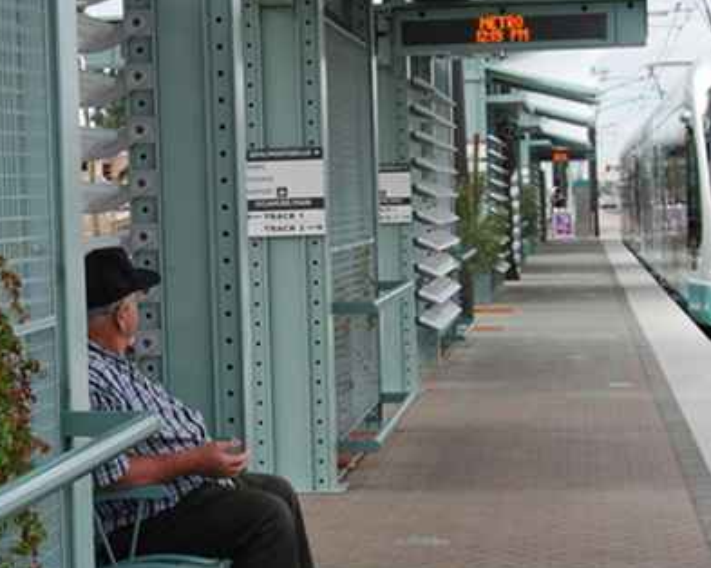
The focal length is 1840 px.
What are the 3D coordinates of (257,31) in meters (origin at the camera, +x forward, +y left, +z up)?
(10.19, 0.54, 1.40)

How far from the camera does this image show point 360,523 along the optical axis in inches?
369

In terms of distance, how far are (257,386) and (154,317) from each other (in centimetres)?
159

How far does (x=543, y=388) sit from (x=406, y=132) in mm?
2547

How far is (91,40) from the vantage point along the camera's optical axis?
25.6 feet

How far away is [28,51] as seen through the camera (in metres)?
4.88

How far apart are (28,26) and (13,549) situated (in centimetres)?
136

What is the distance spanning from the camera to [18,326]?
4.64 metres

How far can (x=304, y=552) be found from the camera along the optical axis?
256 inches

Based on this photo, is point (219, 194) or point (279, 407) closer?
point (219, 194)

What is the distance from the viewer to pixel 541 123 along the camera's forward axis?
4733 cm

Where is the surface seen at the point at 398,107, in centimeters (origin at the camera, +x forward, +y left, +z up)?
(1509, -36, 145)

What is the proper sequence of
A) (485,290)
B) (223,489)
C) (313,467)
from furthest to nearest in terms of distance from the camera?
1. (485,290)
2. (313,467)
3. (223,489)

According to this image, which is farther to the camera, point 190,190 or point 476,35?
point 476,35

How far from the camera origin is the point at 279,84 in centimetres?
1022

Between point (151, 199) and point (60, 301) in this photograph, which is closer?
point (60, 301)

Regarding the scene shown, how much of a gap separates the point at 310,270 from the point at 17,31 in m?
5.30

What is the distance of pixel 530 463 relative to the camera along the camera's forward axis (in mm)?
11272

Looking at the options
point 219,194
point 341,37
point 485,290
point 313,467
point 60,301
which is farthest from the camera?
point 485,290

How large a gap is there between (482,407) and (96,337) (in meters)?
8.47

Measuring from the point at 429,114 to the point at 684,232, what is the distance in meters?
6.88

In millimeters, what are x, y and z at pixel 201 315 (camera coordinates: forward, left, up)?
(8057, 671, -138)

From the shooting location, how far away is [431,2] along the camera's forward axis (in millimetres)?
14200
